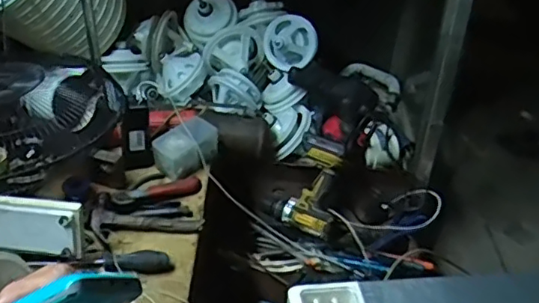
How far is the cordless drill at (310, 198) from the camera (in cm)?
133.4
